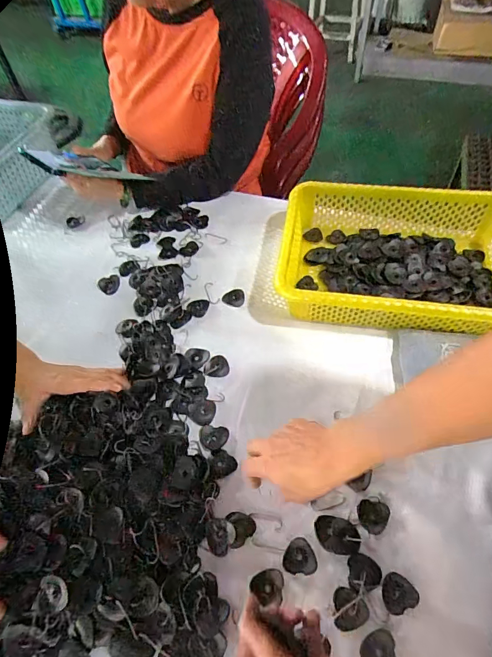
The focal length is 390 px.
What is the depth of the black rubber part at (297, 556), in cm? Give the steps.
Endpoints: (299, 537), (299, 574)
Actual size ≈ 4.0 cm
Size in the image = 574 − 537 = 37 px
Distance = focal length × actual size ÷ size in the image = 390 × 4.0 ÷ 37 = 42.2 cm
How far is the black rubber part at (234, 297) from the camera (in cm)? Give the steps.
Endpoints: (221, 298), (245, 298)
Actual size ≈ 3.9 cm
Size in the image = 245 − 221 = 24 px
Distance = focal length × actual size ÷ size in the image = 390 × 3.9 ÷ 24 = 63.4 cm
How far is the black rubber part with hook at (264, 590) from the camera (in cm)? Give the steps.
Endpoints: (266, 569), (266, 607)
Actual size ≈ 3.9 cm
Size in the image = 607 − 569 = 38 px
Distance = focal length × actual size ÷ size in the image = 390 × 3.9 ÷ 38 = 40.0 cm
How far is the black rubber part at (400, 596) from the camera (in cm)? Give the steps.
Endpoints: (394, 572), (394, 615)
Actual size ≈ 4.5 cm
Size in the image = 615 − 572 = 43 px
Distance = focal length × actual size ÷ size in the image = 390 × 4.5 ÷ 43 = 40.8 cm
